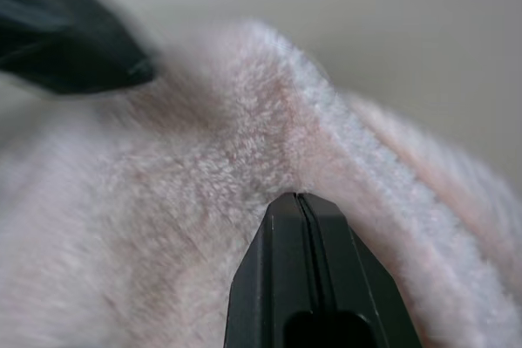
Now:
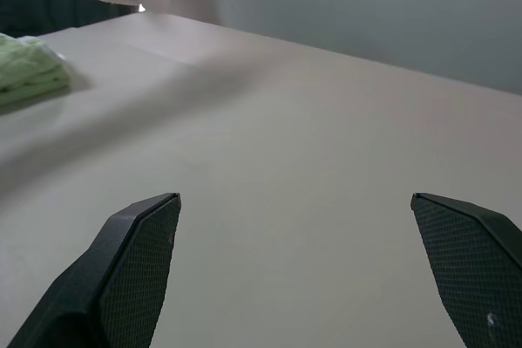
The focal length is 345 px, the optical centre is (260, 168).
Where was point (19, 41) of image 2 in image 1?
out of view
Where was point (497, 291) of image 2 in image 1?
on the gripper
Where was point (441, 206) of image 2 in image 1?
on the gripper
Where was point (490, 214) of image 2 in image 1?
on the gripper
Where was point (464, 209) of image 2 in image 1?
on the gripper
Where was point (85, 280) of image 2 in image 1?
on the gripper
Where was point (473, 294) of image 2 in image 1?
on the gripper
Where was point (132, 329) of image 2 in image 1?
on the gripper
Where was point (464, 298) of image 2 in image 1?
on the gripper
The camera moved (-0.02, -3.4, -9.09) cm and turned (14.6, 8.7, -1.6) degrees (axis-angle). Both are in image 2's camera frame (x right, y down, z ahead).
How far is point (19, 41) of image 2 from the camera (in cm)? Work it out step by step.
Match in image 1: out of view, so can't triangulate
Estimated depth ≈ 46.4 cm
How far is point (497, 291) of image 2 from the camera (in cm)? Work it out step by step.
Match in image 1: it moves with the camera, so can't triangulate
Estimated depth ≈ 6.6 cm
